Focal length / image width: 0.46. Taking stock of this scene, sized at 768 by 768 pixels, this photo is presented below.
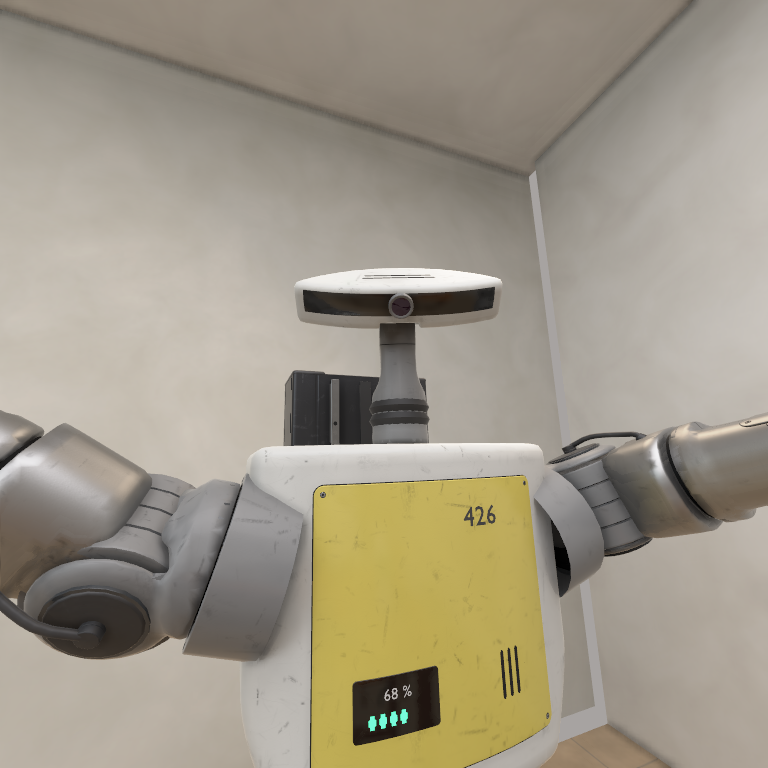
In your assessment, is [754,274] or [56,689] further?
[754,274]

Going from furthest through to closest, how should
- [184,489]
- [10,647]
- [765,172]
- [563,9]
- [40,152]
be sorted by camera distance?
[563,9] > [40,152] > [765,172] > [10,647] > [184,489]

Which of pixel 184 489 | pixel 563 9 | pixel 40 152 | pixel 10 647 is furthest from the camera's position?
pixel 563 9

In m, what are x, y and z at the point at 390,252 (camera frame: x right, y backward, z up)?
(0.030, -1.721, 0.607)

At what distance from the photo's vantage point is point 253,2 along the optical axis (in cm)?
132.7

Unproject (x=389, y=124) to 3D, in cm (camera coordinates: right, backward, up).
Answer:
(2.7, -182.0, 126.7)

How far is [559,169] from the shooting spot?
1.905 metres

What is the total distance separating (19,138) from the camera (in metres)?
1.264

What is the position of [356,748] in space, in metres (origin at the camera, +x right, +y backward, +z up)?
(-0.020, -0.265, -0.259)

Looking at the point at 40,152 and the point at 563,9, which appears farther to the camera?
the point at 563,9

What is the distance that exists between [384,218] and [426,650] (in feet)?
5.766

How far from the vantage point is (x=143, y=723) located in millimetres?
1077

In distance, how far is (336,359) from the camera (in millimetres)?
1519

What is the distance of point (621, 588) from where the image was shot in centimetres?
149.5

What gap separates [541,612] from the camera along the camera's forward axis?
35.2 cm

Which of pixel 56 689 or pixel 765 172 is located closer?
pixel 56 689

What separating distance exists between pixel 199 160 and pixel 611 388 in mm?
1924

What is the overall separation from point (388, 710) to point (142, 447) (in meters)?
1.227

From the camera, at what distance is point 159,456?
122.5 centimetres

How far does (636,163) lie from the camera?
1.526 meters

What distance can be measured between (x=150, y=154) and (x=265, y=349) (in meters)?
0.856

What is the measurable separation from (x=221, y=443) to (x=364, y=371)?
0.606 m

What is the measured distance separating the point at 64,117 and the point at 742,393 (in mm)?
2470
